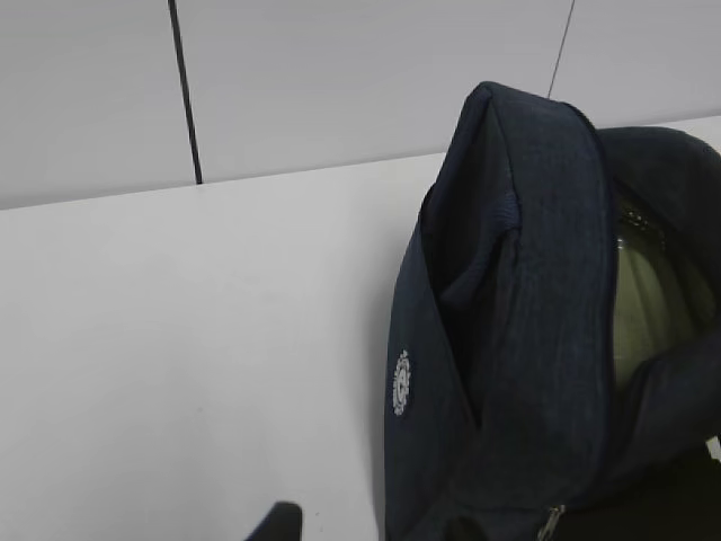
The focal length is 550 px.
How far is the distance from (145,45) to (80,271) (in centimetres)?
18.5

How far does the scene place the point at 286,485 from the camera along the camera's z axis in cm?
32.2

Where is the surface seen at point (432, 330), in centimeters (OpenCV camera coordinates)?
(3.5, 3.8, 27.1)

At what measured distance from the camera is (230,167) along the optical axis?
53.9 cm

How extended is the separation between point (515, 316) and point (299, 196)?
14.22 inches

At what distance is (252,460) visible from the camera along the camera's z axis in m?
0.331

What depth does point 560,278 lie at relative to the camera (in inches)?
8.28

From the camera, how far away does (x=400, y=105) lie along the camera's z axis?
0.557 metres

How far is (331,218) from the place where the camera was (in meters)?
0.520

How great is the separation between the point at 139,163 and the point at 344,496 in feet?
1.134

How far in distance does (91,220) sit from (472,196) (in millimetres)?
361

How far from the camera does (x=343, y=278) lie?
0.458 m

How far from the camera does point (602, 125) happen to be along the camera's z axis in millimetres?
670

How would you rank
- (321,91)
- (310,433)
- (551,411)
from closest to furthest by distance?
(551,411) < (310,433) < (321,91)

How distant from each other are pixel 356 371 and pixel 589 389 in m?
0.209

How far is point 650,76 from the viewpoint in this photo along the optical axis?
0.642 meters

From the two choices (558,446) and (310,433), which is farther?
(310,433)

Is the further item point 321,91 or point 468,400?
point 321,91

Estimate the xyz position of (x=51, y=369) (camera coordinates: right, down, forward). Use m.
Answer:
(-0.205, 0.077, 0.370)

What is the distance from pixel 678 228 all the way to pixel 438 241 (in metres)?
0.125

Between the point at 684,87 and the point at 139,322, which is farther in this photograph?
the point at 684,87

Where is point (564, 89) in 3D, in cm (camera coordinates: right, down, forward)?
(22.5, -17.9, 61.3)

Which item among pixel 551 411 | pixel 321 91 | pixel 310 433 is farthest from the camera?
pixel 321 91
